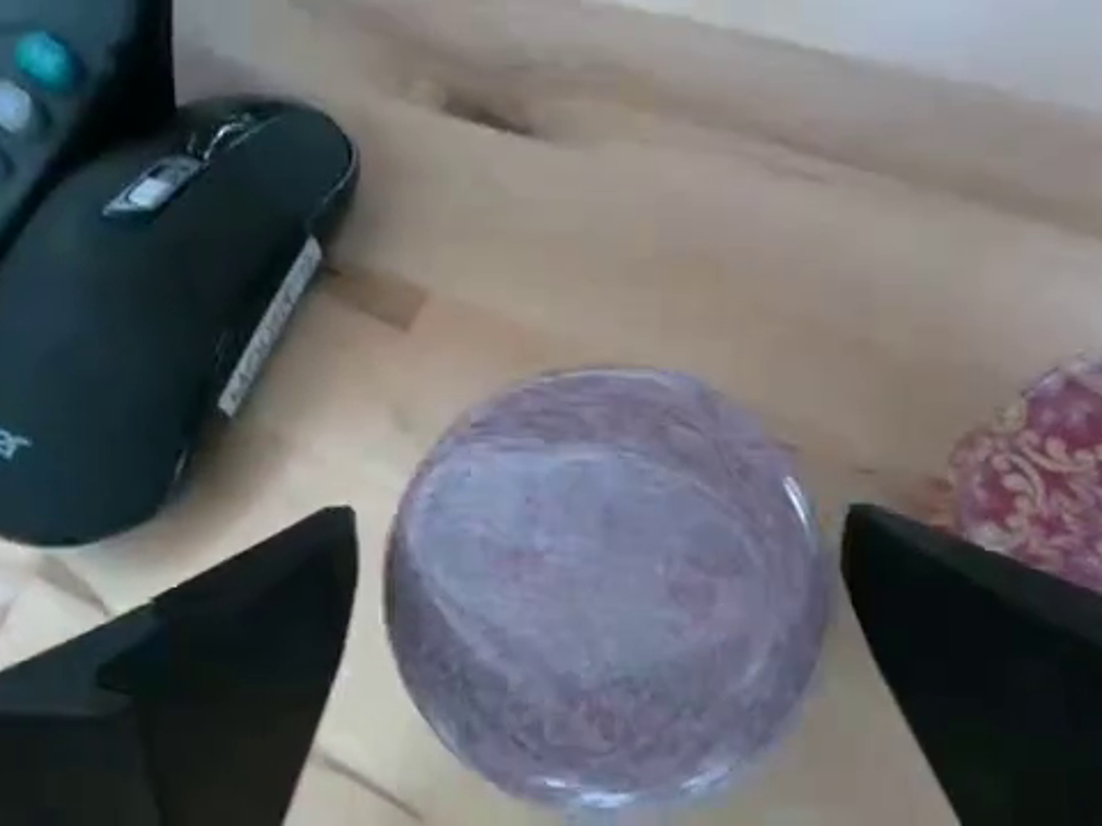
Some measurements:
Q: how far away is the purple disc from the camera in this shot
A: 9.7 cm
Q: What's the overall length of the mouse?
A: 11.2 cm
